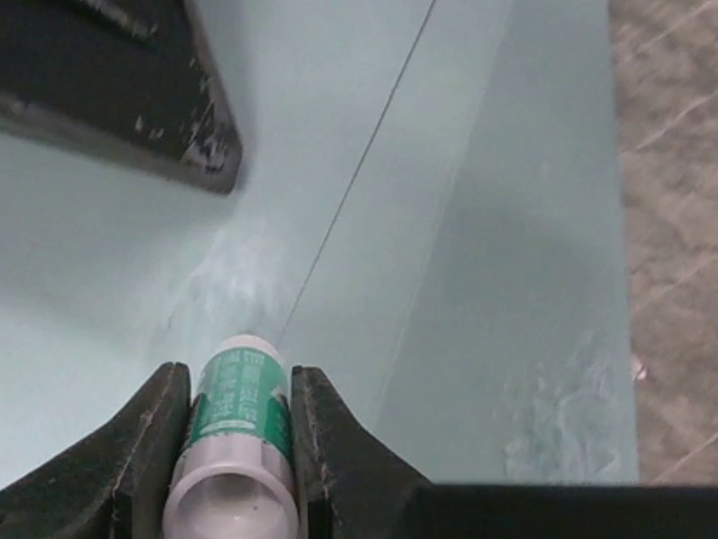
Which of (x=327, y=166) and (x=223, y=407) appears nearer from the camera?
(x=223, y=407)

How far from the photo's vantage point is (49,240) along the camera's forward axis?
170 millimetres

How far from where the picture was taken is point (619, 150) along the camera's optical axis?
0.19 metres

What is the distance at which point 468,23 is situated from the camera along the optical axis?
0.18m

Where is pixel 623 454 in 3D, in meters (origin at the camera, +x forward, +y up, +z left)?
(0.163, -0.039, -0.055)

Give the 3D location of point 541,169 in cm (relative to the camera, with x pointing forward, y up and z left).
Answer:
(18.5, 2.4, -4.2)

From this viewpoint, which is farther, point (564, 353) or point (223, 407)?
point (564, 353)

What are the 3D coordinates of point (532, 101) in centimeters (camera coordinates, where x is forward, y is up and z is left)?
(18.5, 4.0, -4.1)

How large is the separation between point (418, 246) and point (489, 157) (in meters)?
0.03

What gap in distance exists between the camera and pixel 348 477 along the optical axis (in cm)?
8.8

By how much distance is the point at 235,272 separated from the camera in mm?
177

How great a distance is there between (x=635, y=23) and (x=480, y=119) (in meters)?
0.04

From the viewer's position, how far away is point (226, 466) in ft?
0.34

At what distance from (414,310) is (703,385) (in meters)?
0.08

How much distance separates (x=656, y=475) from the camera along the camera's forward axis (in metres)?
0.20

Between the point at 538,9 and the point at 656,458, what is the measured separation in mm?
116

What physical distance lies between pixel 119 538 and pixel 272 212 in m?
0.11

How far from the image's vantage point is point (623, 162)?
19.3cm

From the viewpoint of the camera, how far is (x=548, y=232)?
7.12 inches

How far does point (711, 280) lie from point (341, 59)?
108 millimetres
